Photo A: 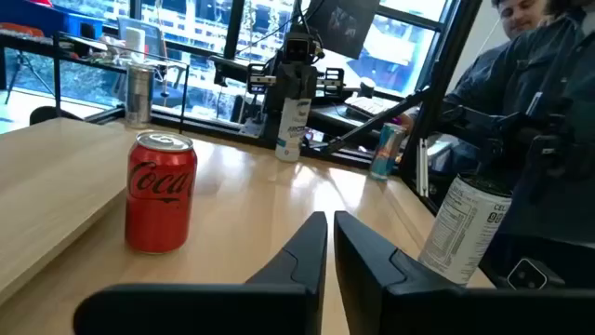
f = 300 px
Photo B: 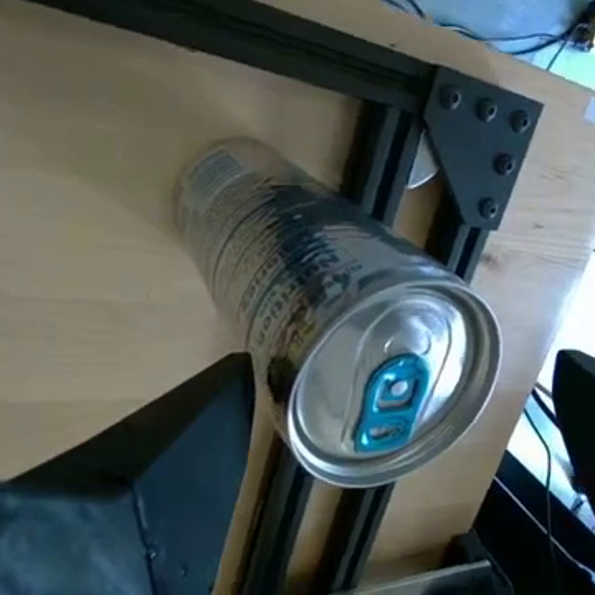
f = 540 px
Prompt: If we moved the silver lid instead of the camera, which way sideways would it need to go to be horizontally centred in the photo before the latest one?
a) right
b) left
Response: a

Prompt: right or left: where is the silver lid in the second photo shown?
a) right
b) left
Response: a

